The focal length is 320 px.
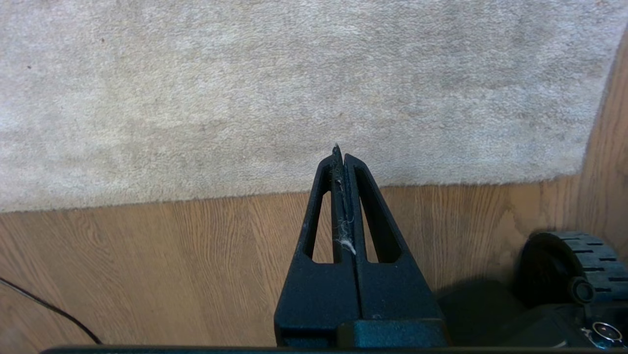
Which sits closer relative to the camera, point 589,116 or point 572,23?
point 572,23

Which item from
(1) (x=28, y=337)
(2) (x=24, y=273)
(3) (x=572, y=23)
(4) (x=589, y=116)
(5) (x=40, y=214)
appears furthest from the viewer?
(1) (x=28, y=337)

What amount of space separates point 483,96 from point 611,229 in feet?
1.06

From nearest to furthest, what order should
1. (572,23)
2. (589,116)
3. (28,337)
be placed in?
(572,23) → (589,116) → (28,337)

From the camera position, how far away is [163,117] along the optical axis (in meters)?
0.44

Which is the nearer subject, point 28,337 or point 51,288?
point 51,288

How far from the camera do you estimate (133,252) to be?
55.6 cm

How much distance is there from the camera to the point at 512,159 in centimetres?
43.0

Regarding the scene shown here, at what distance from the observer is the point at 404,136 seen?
1.439 feet

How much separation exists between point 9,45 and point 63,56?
6.5 cm

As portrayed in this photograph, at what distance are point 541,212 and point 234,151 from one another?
18.82 inches

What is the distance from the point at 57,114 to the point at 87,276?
1.002ft

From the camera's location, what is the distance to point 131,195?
49.8 cm

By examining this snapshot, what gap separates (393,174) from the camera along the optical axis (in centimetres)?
46.0

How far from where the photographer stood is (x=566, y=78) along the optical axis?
0.39 metres

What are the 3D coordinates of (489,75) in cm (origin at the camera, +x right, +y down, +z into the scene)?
(21.8, -13.6, 39.9)

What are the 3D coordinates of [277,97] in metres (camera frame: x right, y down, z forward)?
(-0.051, -0.113, 0.424)

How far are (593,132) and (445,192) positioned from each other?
0.697 feet

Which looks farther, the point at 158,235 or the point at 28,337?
the point at 28,337

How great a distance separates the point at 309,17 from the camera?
15.04 inches

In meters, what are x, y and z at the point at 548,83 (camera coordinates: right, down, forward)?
(0.289, -0.124, 0.394)

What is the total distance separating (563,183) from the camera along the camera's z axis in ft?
1.55
